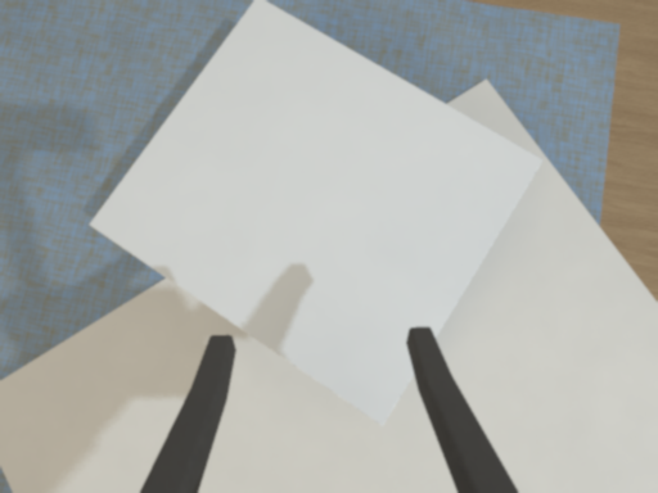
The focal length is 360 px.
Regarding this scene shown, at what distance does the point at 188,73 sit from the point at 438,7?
0.655ft

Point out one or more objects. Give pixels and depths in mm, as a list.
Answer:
- box (318,203): 208 mm

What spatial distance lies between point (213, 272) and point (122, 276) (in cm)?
9.7

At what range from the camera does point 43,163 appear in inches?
10.59

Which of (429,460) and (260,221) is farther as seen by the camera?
(429,460)

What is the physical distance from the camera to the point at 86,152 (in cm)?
26.9

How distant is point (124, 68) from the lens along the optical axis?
0.277 m

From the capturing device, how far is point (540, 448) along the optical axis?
23.0cm

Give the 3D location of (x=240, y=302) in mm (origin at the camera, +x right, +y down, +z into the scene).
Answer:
(-49, 31, 201)

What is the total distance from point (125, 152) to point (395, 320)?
0.756ft

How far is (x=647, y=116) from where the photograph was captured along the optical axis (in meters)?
0.966

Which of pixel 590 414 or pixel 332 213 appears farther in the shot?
pixel 590 414

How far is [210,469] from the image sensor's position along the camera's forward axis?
0.234 meters

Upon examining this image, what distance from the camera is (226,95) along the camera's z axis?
21.8 centimetres

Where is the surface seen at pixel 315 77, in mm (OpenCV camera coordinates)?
(-8, -103, 218)

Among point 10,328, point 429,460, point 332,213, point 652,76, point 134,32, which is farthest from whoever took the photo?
point 652,76

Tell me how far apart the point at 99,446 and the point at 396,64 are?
13.39 inches

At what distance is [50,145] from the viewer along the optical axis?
0.888 feet
